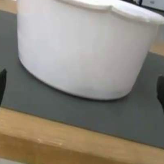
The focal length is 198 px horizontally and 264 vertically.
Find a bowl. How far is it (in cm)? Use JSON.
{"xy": [82, 49], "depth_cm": 22.8}
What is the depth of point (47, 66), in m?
0.25
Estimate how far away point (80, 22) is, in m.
0.21
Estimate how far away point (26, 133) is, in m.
0.20
